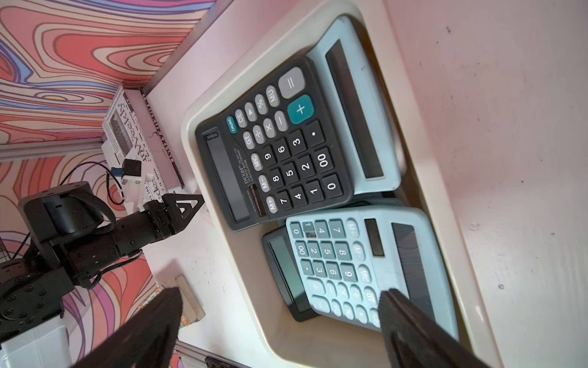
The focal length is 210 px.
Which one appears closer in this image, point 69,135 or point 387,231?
point 387,231

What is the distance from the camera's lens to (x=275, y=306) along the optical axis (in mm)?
260

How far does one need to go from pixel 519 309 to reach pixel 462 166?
16.5 centimetres

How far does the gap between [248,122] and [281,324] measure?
23.0cm

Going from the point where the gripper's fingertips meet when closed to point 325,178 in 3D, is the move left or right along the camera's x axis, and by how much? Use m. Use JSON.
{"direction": "right", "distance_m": 0.035}

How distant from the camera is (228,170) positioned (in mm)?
229

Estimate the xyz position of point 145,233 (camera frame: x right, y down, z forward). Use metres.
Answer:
(-0.239, 0.080, 0.356)

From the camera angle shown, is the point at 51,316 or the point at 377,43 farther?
the point at 51,316

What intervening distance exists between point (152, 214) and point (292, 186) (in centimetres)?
28.9

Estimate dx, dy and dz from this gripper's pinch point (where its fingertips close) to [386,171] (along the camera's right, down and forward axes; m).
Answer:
(0.076, -0.059, 0.059)

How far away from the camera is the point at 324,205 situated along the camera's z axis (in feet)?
0.611

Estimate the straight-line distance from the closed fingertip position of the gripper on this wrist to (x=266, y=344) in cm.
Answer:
19.4

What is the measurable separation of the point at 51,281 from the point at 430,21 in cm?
52.4

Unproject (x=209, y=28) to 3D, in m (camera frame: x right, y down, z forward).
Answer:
(-0.133, -0.257, 0.364)

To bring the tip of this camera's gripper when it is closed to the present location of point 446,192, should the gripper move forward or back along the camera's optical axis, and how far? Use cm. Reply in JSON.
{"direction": "forward", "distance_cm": 3.7}

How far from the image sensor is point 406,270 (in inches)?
6.64

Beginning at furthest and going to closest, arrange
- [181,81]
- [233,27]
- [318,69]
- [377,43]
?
[181,81]
[233,27]
[318,69]
[377,43]

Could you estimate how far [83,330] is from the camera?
615 mm

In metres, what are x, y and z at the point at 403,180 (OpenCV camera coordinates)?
(0.098, -0.002, 0.168)

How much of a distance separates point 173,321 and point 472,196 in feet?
0.982

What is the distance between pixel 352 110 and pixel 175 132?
1.468ft

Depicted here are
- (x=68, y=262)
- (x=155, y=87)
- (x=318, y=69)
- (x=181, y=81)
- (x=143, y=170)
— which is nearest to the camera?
(x=318, y=69)

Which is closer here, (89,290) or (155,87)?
(155,87)

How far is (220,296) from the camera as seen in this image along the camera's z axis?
552 millimetres

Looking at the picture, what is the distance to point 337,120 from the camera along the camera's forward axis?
166mm

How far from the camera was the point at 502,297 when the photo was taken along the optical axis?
9.40 inches

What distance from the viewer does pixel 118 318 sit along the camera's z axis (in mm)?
678
